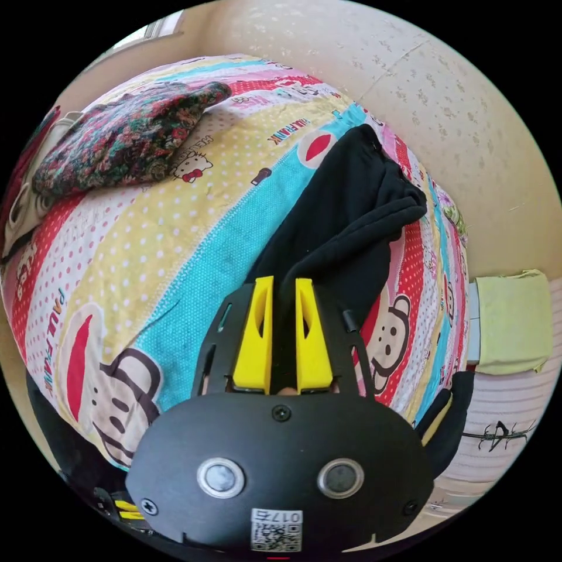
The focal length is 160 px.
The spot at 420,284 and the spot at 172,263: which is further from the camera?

The more distant is the spot at 420,284.

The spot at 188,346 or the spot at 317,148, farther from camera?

The spot at 317,148 lies farther out.

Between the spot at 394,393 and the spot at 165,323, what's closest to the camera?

That would be the spot at 165,323.

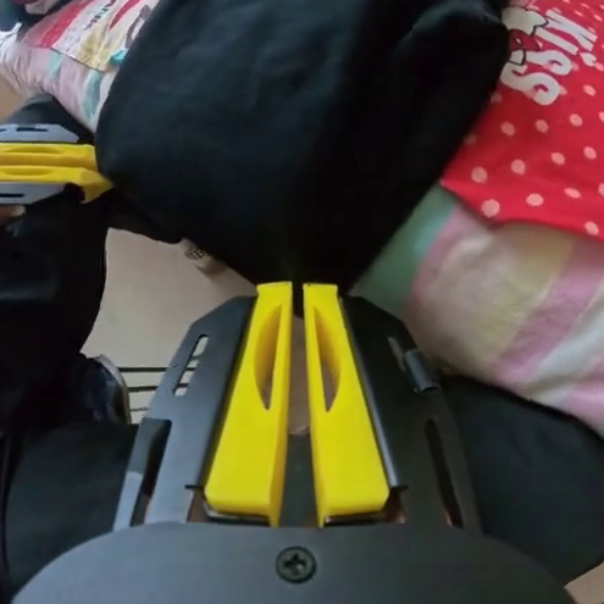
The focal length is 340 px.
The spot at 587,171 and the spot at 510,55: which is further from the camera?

The more distant is the spot at 510,55.

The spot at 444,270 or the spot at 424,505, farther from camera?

The spot at 444,270 lies farther out.

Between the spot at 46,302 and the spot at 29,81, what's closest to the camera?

That would be the spot at 46,302.

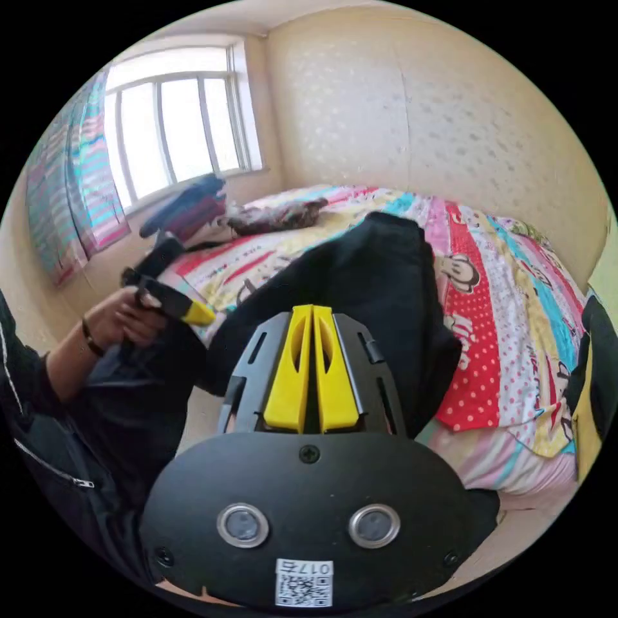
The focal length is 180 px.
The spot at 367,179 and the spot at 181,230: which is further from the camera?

The more distant is the spot at 367,179.

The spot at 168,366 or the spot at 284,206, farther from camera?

The spot at 284,206 lies farther out.

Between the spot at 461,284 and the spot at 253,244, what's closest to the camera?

That would be the spot at 461,284.

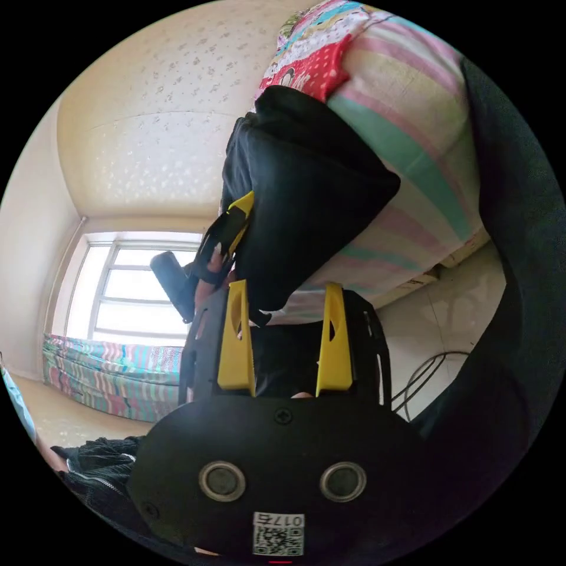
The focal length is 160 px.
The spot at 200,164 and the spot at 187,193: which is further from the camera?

The more distant is the spot at 187,193.

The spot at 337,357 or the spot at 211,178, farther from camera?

The spot at 211,178 lies farther out.

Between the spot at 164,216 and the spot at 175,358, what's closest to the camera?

That would be the spot at 175,358.

